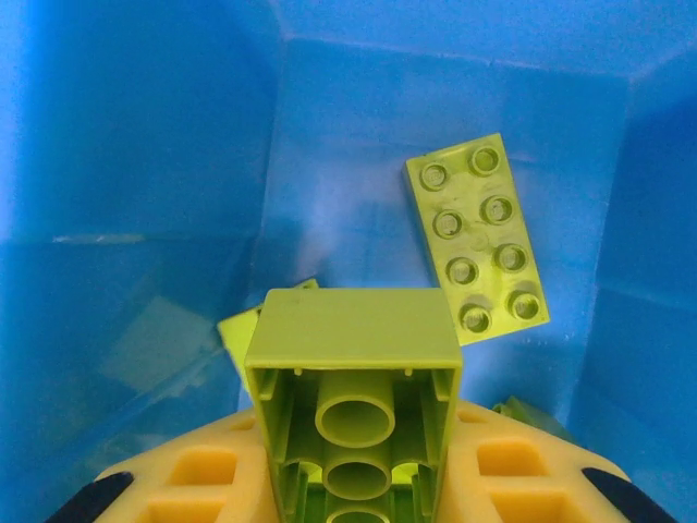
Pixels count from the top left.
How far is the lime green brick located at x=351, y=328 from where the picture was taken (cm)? 6.8 centimeters.
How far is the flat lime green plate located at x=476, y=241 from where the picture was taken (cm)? 13.6 centimeters.
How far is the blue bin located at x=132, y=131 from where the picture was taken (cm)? 7.8 centimeters.
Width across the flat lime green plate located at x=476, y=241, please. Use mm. 31 millimeters.
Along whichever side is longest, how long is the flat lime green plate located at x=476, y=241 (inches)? 2.5 inches.
